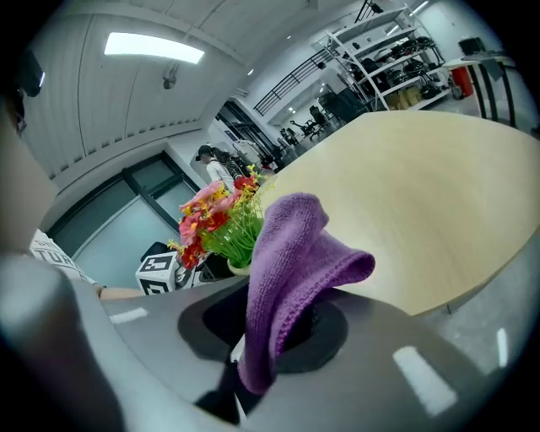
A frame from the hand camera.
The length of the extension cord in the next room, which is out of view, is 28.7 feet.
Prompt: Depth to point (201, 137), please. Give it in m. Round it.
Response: 2.8 m.

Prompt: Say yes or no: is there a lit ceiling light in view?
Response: Yes, a bright light is on at the ceiling.

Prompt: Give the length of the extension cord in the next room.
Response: 28.7 feet

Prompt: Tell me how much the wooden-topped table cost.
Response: I can't tell the table's price from the photo.

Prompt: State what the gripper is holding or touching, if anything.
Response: The gripper is holding a purple cloth.

